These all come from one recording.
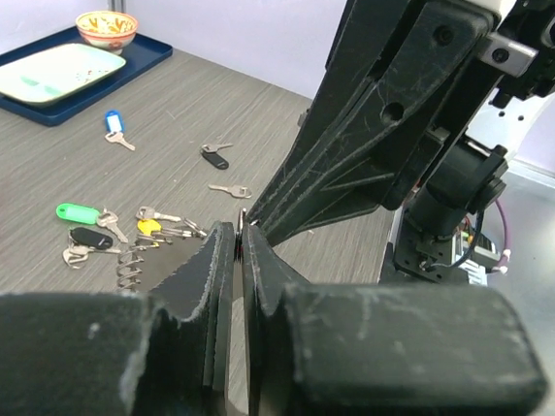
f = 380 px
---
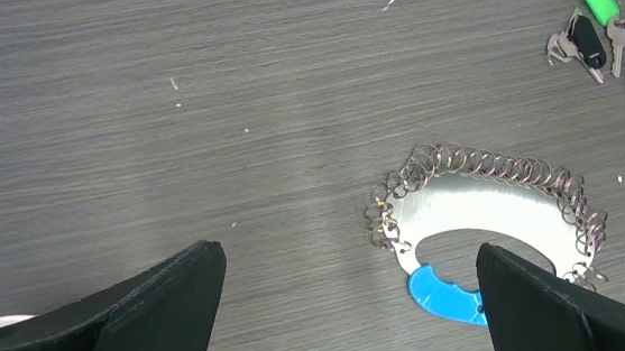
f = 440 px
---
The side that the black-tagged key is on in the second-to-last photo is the left.
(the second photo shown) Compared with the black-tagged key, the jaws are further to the left in the image.
